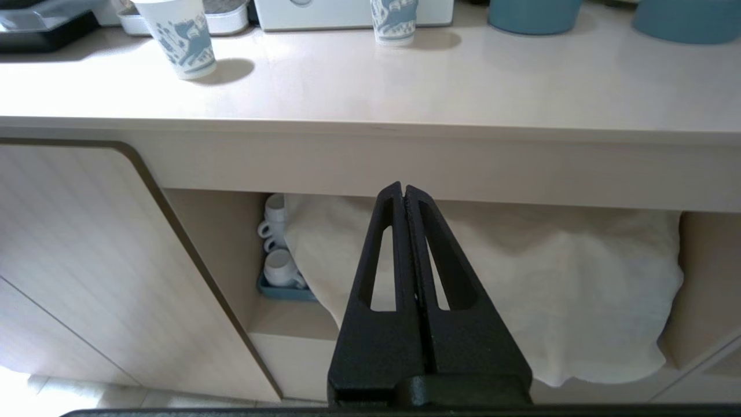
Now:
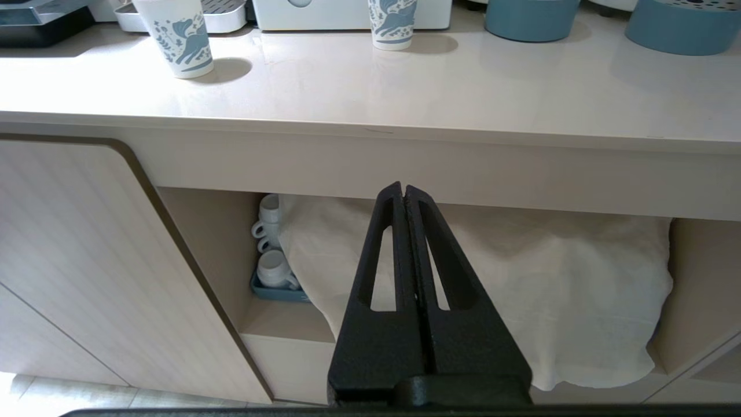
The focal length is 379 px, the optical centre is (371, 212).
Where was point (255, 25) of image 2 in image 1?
[256, 25]
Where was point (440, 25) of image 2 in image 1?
[443, 20]
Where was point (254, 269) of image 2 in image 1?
[261, 268]
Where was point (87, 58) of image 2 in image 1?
[91, 61]
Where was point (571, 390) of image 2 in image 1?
[579, 386]
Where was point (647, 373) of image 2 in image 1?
[658, 368]
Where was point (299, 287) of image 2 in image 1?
[305, 286]
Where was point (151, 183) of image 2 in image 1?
[157, 184]
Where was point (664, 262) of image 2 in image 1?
[674, 256]
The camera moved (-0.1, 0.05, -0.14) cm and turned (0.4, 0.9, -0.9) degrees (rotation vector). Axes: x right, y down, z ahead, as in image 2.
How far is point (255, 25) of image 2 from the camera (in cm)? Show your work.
Same point in image 1: (256, 25)
Lens distortion: small
Corrected for the turn = (256, 25) rotated by (-0.4, -0.9, 0.9) degrees = (253, 26)
Parallax in x = 253 - 255 = -2 px, too small to triangulate
Depth: about 57.5 cm
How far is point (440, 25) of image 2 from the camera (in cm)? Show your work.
Same point in image 1: (443, 20)
Lens distortion: small
Corrected for the turn = (443, 20) rotated by (-0.4, -0.9, 0.9) degrees = (440, 25)
Parallax in x = 440 - 440 = 0 px, too small to triangulate
Depth: about 53.4 cm
